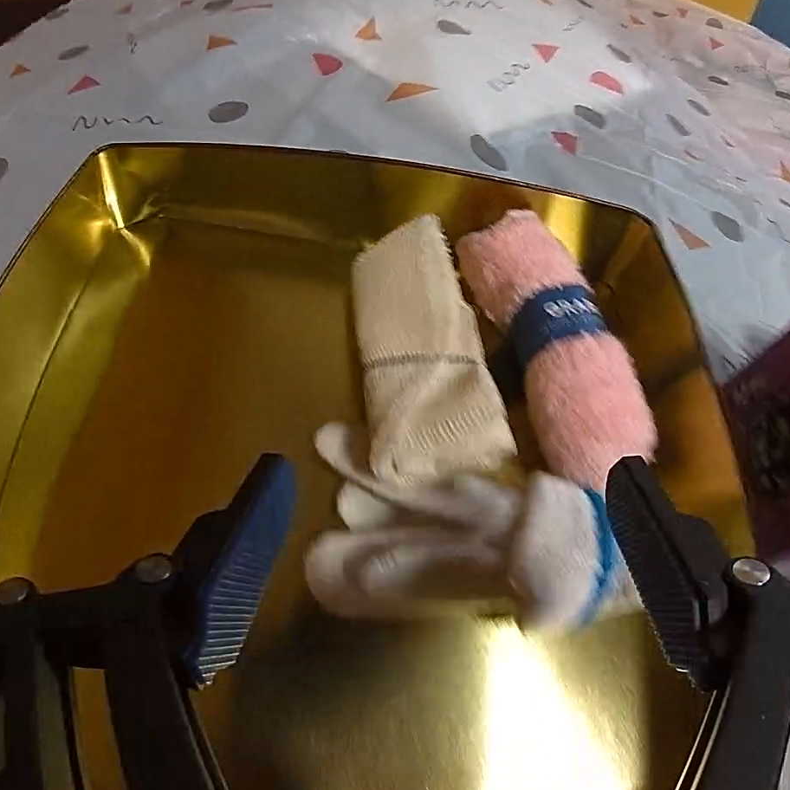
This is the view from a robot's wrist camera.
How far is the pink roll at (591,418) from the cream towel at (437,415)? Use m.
0.058
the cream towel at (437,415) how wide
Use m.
0.044
